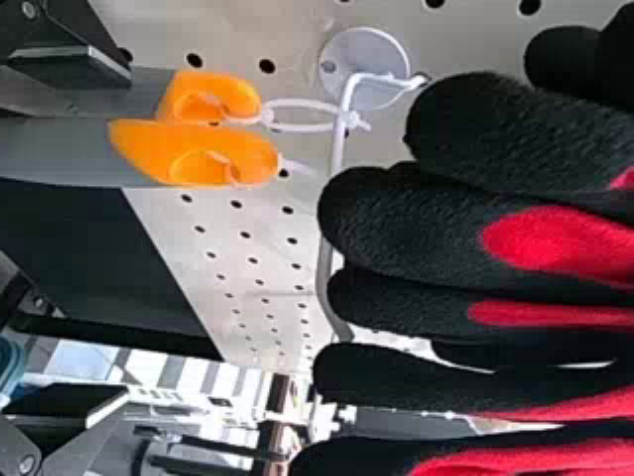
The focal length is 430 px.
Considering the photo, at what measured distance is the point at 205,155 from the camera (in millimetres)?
113

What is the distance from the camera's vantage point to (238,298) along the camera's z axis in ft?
1.146

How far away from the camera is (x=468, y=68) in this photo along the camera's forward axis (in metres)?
0.153

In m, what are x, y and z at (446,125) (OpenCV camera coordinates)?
(0.015, -0.013, 0.050)

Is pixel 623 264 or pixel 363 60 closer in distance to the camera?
pixel 623 264

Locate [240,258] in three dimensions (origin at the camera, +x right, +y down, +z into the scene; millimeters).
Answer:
(-52, 14, 294)

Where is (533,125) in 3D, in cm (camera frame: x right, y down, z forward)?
(2.4, -1.2, 4.6)

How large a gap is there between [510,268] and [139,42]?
0.164m

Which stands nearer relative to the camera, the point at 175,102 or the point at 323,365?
the point at 323,365

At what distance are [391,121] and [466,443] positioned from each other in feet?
0.431

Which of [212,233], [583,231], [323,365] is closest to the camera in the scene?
[583,231]

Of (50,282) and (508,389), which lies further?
(50,282)

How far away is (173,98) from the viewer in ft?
0.465

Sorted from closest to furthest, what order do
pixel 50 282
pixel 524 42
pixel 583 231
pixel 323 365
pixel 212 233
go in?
1. pixel 583 231
2. pixel 323 365
3. pixel 524 42
4. pixel 212 233
5. pixel 50 282

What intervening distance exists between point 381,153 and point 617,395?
0.461 feet

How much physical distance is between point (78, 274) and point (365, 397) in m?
0.491

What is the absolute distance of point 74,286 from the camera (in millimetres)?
515

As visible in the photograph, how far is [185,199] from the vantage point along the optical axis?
0.825ft

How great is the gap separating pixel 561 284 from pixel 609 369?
1.9 cm

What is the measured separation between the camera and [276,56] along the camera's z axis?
163mm

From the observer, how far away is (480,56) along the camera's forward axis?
5.84 inches

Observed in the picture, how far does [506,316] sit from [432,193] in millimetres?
33

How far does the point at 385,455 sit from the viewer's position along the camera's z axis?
0.080 meters
